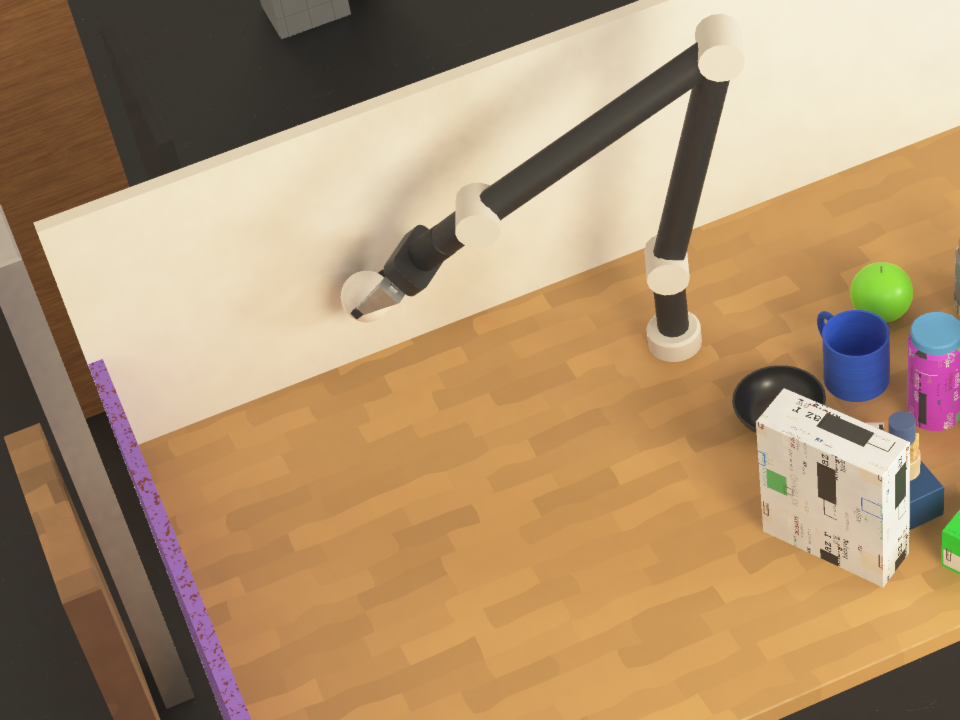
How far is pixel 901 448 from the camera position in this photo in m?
2.463

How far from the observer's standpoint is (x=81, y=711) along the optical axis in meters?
3.705

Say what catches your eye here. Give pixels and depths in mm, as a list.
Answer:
- cylinder (902, 425): 2569 mm
- mug (855, 354): 2838 mm

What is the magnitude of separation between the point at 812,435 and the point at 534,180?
445mm

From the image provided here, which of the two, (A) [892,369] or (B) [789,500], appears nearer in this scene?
(B) [789,500]

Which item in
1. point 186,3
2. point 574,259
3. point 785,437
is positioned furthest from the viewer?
point 186,3

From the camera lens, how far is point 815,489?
2.535 metres

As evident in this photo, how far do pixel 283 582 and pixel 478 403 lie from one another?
363mm

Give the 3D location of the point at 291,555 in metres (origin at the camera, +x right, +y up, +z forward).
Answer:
(-0.235, -0.244, 2.738)

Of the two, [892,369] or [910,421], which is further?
[892,369]

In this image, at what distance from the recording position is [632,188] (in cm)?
295.2

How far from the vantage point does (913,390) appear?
2700 millimetres

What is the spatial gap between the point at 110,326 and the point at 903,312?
101.6cm

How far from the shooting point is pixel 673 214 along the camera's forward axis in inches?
106.66

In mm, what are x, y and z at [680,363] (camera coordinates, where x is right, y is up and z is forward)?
(262, -5, 2875)

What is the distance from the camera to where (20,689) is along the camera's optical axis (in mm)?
3755

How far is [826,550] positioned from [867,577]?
0.188 feet

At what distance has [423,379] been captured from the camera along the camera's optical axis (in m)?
2.918
